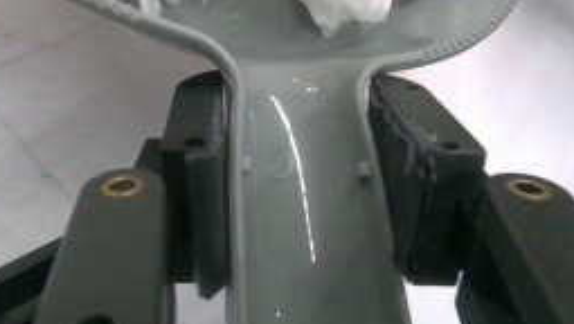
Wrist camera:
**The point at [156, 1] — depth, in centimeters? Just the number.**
11.4

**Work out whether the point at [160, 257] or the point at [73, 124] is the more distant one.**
point at [73, 124]

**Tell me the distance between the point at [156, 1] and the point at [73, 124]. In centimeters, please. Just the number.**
6.7

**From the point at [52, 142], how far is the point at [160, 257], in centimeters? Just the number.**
11.4

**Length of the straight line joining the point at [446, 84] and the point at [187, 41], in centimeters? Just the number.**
18.5

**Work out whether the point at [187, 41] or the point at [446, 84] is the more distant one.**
point at [446, 84]

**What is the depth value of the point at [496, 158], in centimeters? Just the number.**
23.9

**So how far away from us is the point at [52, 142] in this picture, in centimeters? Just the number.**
15.5

